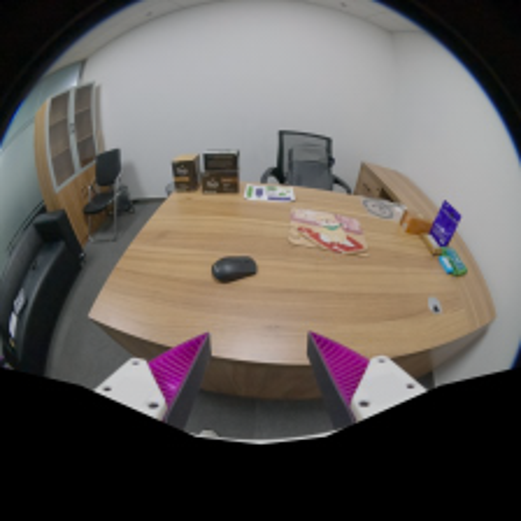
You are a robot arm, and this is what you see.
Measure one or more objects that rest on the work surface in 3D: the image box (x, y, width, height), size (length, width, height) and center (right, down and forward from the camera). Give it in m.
black computer mouse: [212, 256, 44, 25]; [0.103, 0.049, 0.030]; [-0.061, 0.021, 0.476] m

